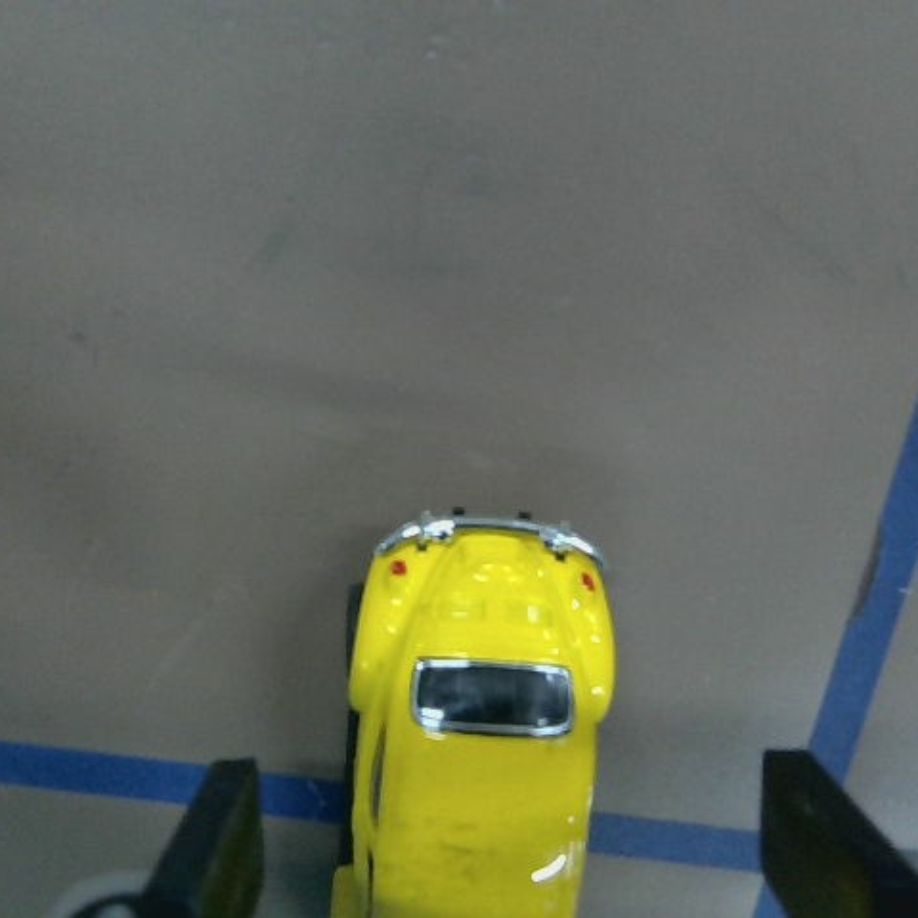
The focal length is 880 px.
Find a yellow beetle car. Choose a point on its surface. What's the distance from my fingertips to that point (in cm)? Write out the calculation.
Where the fingertips would meet: pixel (507, 785), depth ≈ 16.0 cm
Yellow beetle car: pixel (480, 639), depth ≈ 14.0 cm
Forward = object depth - fingertip depth = 14.0 - 16.0 = -2.0 cm
Right of the fingertips ≈ -0.6 cm
Down from the fingertips ≈ -3.0 cm
Distance = √(forward² + right² + down²) = √((-2.0)² + (-0.6)² + (-3.0)²) = 3.7 cm
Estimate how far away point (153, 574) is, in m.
0.17
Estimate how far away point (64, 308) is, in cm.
15.3
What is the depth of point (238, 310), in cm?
15.4
